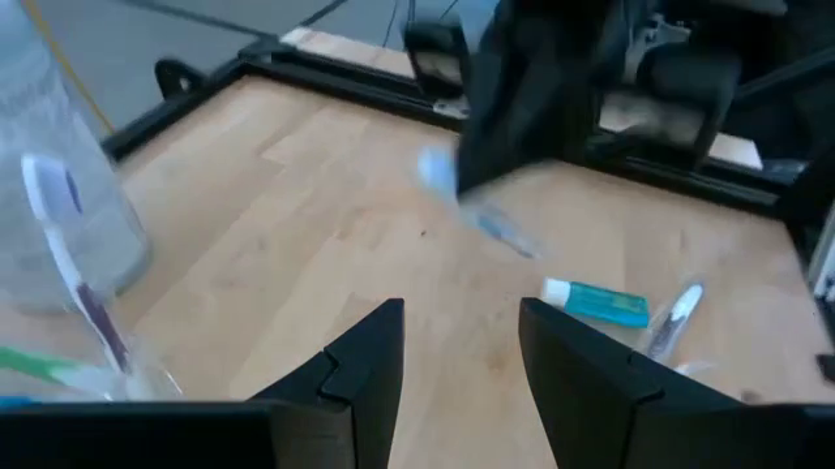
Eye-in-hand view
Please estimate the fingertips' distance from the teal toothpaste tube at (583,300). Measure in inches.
11.6 in
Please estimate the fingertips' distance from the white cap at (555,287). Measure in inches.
11.4 in
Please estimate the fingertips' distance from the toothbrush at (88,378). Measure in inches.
10.0 in
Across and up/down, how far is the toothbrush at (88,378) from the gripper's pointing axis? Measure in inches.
left 8.1 in, then down 4.1 in
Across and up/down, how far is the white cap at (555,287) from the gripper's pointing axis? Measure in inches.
right 4.3 in, then down 4.5 in
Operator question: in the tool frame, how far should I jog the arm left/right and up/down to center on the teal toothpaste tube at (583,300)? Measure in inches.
right 5.2 in, then down 4.8 in
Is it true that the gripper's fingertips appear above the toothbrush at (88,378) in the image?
yes
